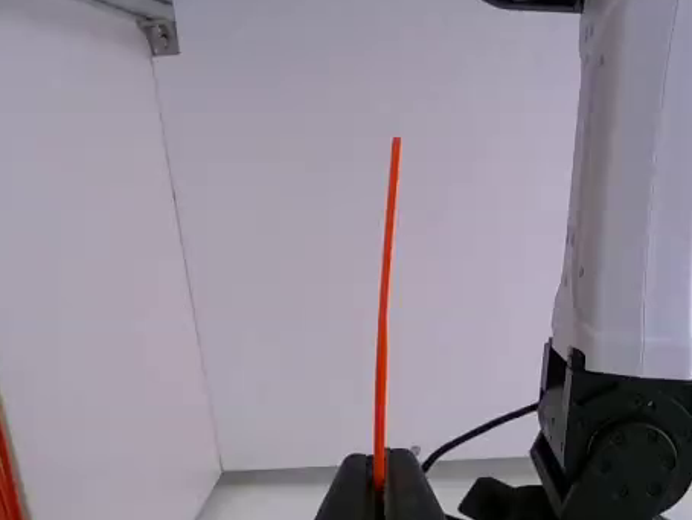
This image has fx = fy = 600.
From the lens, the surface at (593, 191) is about 25.3 centimetres away.
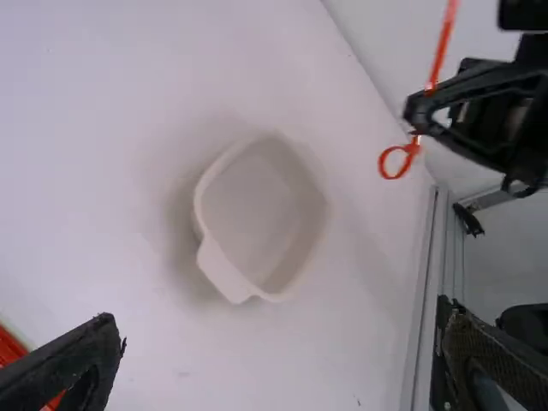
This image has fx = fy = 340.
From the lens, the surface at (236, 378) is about 29.1 centimetres away.
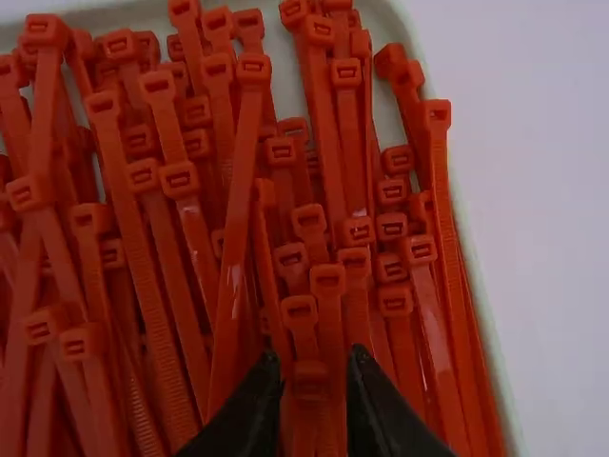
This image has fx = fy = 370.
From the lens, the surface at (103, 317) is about 9.6 centimetres away.
